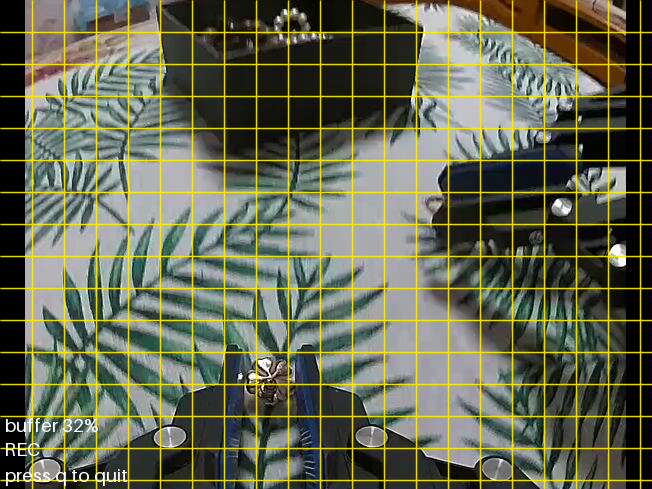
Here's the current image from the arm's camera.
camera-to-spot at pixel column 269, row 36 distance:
22.5 centimetres.
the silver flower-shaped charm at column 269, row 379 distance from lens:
12.5 centimetres.
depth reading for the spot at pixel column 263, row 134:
21.1 centimetres.
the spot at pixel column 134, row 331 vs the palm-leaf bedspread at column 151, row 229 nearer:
The spot at pixel column 134, row 331.
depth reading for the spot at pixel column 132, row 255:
16.1 centimetres.
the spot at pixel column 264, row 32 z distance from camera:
22.8 centimetres.
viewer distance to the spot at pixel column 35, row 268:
15.1 centimetres.
